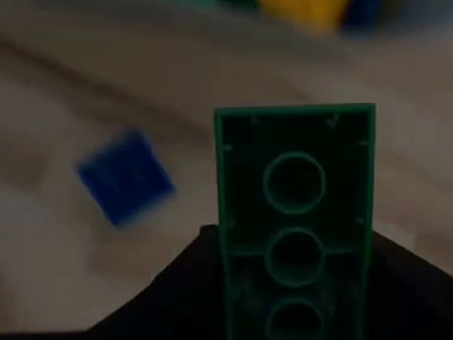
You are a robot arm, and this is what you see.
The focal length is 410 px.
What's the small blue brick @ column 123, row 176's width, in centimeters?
Just about 3.1 cm.

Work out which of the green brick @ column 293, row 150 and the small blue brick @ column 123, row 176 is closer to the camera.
The green brick, it seems.

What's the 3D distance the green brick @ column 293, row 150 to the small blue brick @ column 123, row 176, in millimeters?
118 mm

